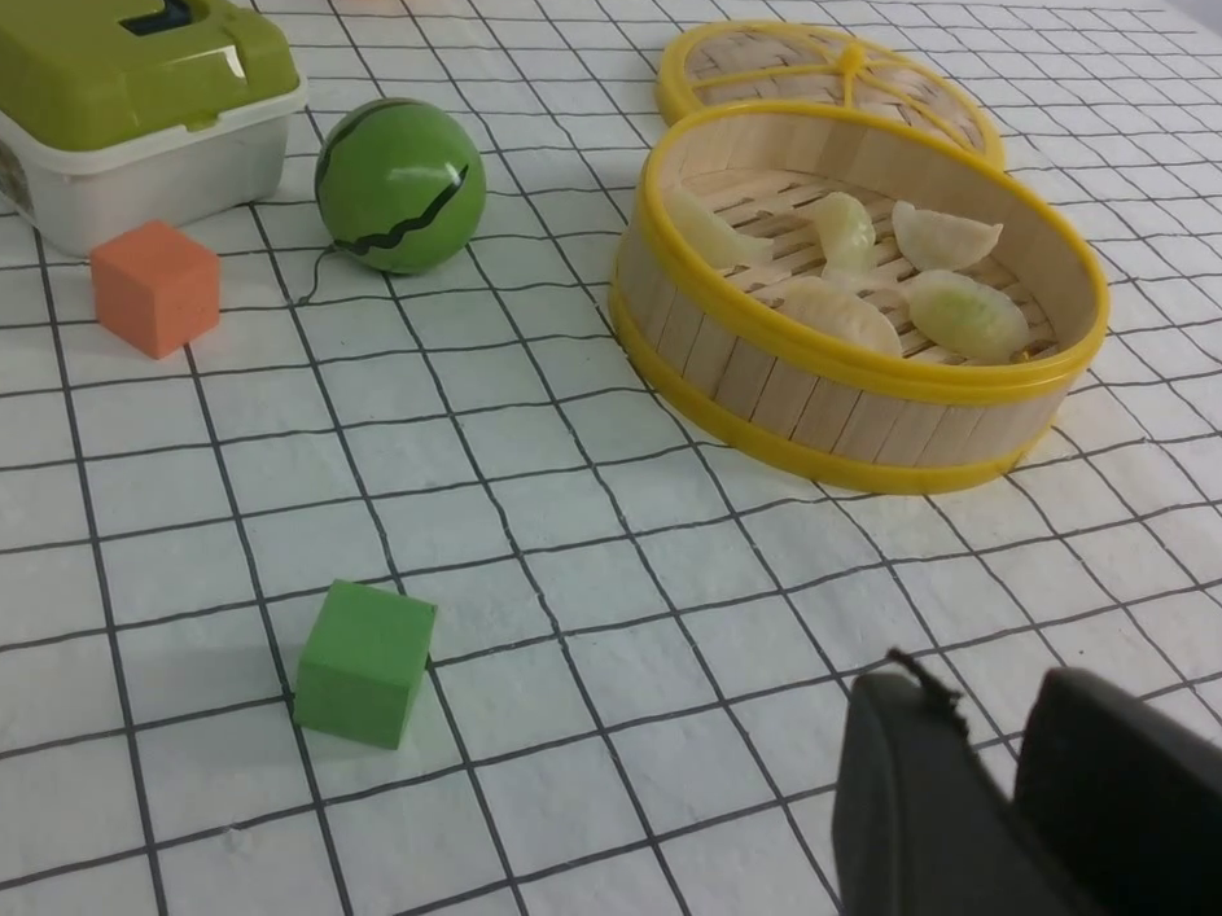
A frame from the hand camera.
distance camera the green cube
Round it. Around 36 centimetres.
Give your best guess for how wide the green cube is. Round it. Around 4 centimetres.
